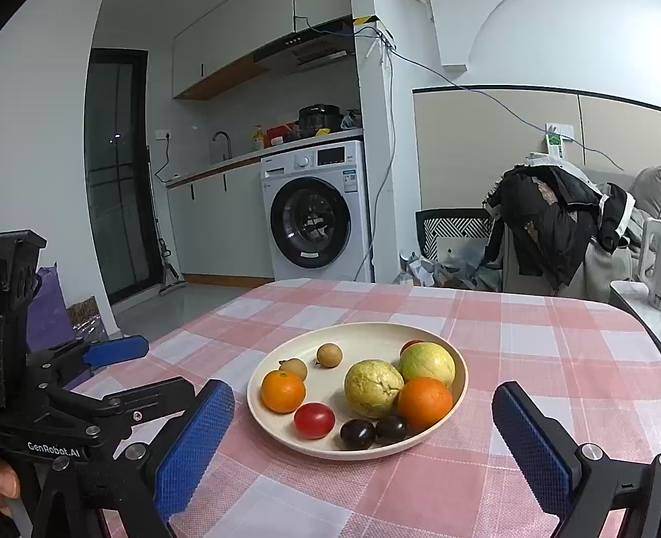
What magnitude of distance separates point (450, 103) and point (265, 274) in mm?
1696

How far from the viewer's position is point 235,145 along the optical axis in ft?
8.348

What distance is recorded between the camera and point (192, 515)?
151 mm

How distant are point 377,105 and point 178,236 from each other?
6.698 ft

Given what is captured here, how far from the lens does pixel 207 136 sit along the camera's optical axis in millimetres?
2726

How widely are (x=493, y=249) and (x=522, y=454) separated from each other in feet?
5.307

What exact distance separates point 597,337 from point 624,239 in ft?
2.932

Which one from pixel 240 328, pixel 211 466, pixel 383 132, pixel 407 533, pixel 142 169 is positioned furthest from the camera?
pixel 142 169

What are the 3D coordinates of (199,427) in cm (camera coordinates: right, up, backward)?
(-4.0, -4.5, -7.8)

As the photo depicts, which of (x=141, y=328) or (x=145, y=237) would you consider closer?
(x=141, y=328)

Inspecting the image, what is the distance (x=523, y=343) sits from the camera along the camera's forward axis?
30.6cm

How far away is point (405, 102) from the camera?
166.4cm

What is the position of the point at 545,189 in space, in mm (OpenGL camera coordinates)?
(748, 302, -898)

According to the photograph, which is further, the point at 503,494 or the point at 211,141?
the point at 211,141

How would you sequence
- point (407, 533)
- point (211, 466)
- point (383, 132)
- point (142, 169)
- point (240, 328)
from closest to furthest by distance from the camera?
point (407, 533)
point (211, 466)
point (240, 328)
point (383, 132)
point (142, 169)

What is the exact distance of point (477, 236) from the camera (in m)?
1.703

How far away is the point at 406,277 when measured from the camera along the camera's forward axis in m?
1.563

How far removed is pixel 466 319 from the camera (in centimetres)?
38.8

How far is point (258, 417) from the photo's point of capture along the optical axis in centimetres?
22.2

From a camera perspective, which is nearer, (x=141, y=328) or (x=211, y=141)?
(x=141, y=328)

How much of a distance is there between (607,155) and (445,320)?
6.039 feet

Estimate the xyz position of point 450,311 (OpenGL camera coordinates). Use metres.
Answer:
(0.169, -0.059, -0.417)

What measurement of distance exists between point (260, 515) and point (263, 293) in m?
0.464
